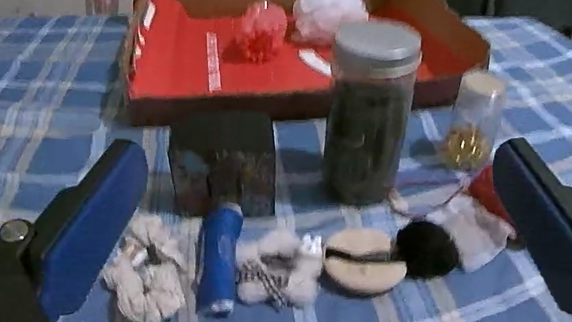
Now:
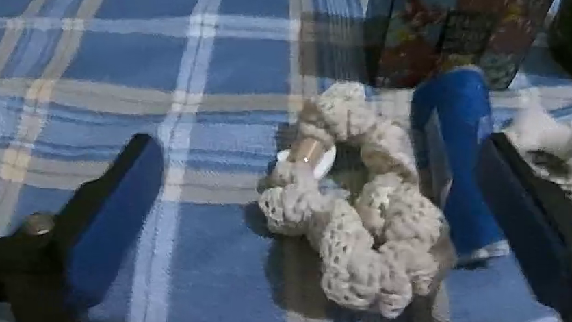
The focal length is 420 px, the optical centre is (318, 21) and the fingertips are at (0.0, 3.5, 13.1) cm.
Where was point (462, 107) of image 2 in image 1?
[215, 229]
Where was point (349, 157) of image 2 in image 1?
[157, 255]
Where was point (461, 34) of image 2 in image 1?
[221, 186]
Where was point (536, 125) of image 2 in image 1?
[276, 239]
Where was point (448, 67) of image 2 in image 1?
[220, 204]
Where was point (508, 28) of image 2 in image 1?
[250, 181]
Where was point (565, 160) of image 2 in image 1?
[290, 261]
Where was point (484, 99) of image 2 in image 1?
[235, 224]
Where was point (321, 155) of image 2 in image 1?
[136, 252]
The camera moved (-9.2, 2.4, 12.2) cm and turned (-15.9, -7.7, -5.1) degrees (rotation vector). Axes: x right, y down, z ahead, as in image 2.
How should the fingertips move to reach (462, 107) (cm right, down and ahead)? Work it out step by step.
In image 1: (215, 229)
Lens distortion: too large to triangulate
Estimated depth ~ 14.6 cm
Right of the camera ~ 5.3 cm
Down from the camera ~ 3.1 cm
From the fingertips = (right, down, depth) - fingertips = (5.3, 3.1, 14.6) - (0.0, 3.5, 13.1) = (5.3, -0.4, 1.5) cm
Is that point where the fingertips would close? no
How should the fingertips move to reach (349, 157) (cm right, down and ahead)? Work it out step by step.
In image 1: (157, 255)
Lens distortion: too large to triangulate
Estimated depth ~ 14.7 cm
Right of the camera = (x - centre x) * depth / focal length = (349 - 318) * 14.7 / 420 = 1.1 cm
Down from the camera = (y - centre y) * depth / focal length = (157 - 21) * 14.7 / 420 = 4.8 cm
From the fingertips = (right, down, depth) - fingertips = (1.1, 4.8, 14.7) - (0.0, 3.5, 13.1) = (1.1, 1.3, 1.6) cm
Is that point where the fingertips would close? no
